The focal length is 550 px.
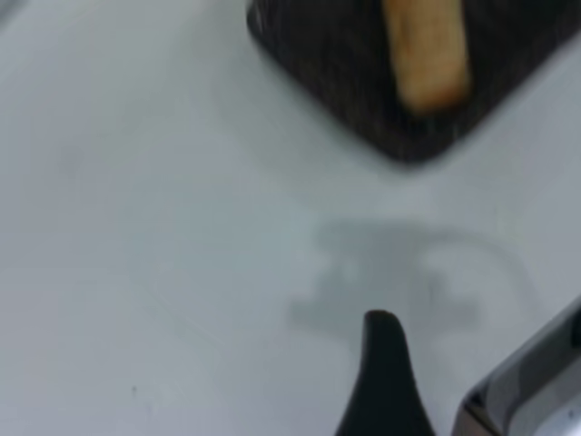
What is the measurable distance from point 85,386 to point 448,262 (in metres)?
0.37

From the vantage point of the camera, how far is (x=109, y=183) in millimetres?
553

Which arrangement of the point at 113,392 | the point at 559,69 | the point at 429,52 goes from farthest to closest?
the point at 113,392 → the point at 559,69 → the point at 429,52

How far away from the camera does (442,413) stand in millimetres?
504

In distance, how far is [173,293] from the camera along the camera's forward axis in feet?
1.78

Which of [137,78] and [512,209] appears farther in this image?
[137,78]

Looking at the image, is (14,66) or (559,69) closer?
(559,69)

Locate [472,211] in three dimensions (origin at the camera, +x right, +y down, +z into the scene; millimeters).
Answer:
(159, -12, 505)

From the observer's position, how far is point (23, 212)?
56.5 cm

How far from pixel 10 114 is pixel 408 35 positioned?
0.40m

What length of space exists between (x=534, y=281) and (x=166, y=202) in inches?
13.72

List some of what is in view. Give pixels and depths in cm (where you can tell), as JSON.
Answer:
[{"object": "silver-grey box", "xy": [531, 391]}, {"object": "basket", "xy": [355, 82], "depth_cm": 49.2}, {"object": "bread", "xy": [428, 54], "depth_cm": 44.4}]

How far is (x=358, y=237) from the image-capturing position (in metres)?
0.52

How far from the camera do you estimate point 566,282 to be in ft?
1.62

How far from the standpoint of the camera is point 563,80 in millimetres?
497

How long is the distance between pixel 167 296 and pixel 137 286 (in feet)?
0.10

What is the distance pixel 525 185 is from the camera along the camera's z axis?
1.638 feet

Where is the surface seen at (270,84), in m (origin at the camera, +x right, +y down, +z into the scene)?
(-0.025, -0.135, 0.533)
